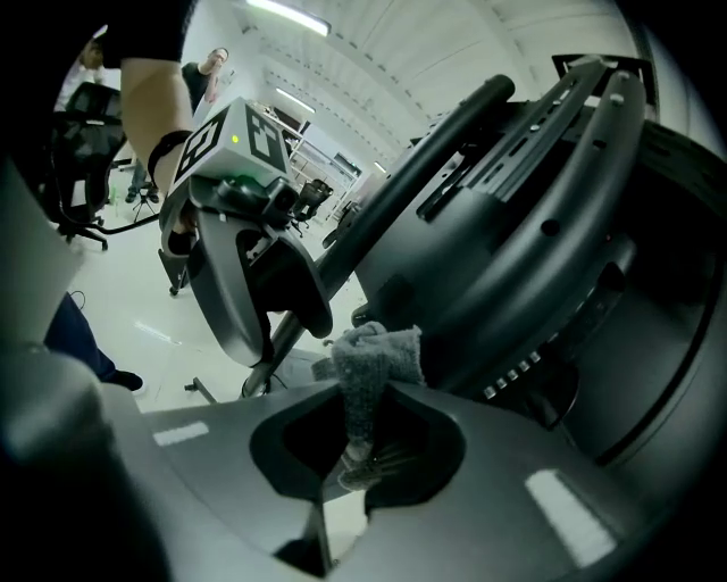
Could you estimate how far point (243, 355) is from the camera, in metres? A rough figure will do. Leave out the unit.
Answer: 0.07
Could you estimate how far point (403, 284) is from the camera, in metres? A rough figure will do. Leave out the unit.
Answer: 0.27
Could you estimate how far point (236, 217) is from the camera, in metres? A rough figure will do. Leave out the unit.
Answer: 0.10
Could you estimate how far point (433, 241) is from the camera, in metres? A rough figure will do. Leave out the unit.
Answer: 0.26
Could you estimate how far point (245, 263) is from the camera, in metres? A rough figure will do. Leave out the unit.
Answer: 0.09
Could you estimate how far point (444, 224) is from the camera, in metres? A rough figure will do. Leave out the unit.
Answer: 0.25
